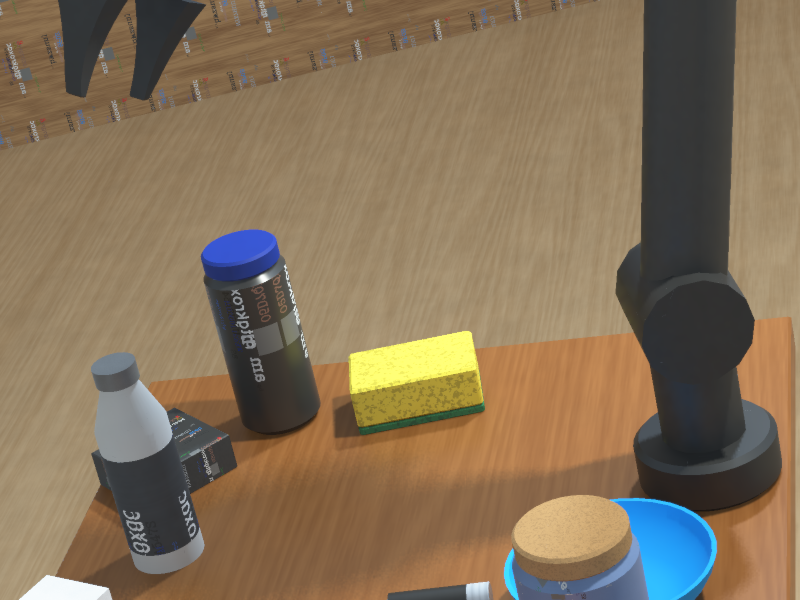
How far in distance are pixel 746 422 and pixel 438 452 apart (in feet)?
0.766

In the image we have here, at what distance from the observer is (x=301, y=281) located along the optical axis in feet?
11.853

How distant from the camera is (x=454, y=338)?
1.656m

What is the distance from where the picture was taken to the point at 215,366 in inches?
134.18

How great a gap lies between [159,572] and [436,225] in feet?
7.255

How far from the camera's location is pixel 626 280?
144.1cm

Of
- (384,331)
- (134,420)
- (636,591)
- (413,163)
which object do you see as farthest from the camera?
(413,163)

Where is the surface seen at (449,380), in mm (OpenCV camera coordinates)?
(36, 58, 1614)

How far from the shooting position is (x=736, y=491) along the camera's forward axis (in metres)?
1.443

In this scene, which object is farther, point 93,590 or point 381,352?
point 381,352

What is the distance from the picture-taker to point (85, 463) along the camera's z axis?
3220 mm

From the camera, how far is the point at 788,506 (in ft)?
4.729

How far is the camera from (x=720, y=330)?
140.0cm

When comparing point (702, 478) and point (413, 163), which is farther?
point (413, 163)

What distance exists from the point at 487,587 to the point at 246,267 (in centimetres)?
32.8

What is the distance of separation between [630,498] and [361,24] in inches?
121.99

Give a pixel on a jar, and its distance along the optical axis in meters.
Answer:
(260, 332), 1.614 meters

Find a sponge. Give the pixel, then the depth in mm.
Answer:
[415,383], 1614 mm

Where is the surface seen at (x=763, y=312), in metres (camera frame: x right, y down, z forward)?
(0.522, 0.018, 3.211)
